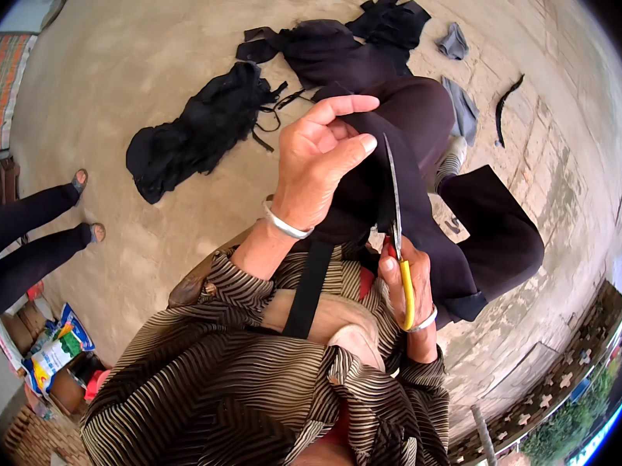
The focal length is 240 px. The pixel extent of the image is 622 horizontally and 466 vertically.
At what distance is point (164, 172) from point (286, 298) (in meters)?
0.66

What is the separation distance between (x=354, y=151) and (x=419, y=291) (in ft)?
0.58

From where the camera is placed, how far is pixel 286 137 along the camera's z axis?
0.604ft

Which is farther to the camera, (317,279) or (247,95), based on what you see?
(247,95)

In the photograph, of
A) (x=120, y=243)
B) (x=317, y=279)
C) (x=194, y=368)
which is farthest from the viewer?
(x=120, y=243)

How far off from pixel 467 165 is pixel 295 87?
623 mm

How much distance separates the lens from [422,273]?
0.823 feet

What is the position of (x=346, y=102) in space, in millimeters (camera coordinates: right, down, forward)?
(32, -111, 180)

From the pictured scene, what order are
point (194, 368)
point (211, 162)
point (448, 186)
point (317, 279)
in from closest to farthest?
point (194, 368), point (317, 279), point (448, 186), point (211, 162)

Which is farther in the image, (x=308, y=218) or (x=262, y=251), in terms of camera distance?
(x=262, y=251)

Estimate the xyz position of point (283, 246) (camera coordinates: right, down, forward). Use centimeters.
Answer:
(-2.7, 1.3, 23.6)

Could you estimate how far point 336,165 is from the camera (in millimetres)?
175

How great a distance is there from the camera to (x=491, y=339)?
95.4cm

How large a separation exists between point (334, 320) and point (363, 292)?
0.183 ft

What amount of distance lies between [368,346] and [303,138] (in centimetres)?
27.8

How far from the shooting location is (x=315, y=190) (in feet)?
0.60

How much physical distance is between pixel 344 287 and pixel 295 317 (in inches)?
3.05

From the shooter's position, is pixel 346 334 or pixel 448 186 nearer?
pixel 346 334

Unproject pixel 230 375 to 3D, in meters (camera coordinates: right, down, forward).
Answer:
(-0.068, 0.123, 0.171)

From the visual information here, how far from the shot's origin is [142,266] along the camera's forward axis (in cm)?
89.7

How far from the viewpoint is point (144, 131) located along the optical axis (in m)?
0.65

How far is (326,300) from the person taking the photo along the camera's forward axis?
0.30 metres

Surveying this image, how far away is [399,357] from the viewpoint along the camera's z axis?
0.32 meters
